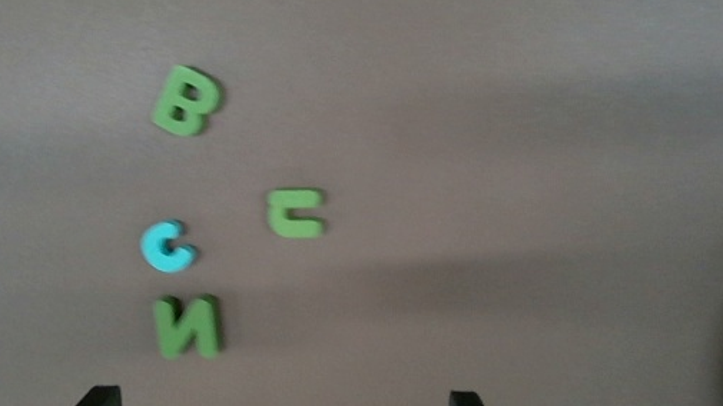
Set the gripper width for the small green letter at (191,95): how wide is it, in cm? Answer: About 2.4 cm
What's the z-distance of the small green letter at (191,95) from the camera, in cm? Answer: About 26.9 cm
